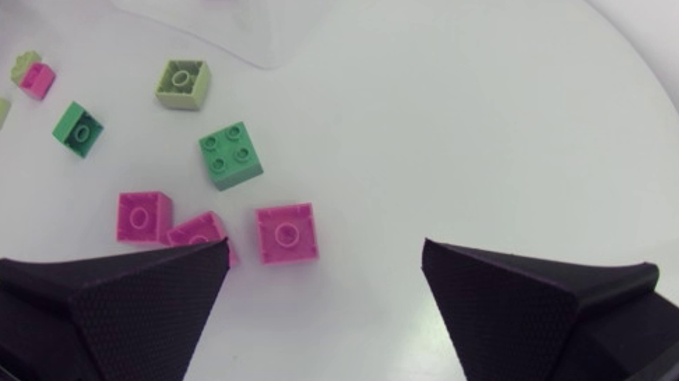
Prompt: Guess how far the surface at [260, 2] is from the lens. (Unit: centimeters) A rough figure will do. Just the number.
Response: 16

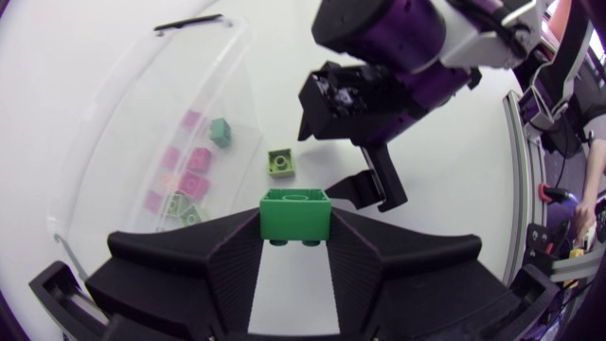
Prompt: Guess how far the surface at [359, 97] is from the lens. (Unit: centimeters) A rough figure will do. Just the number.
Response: 14

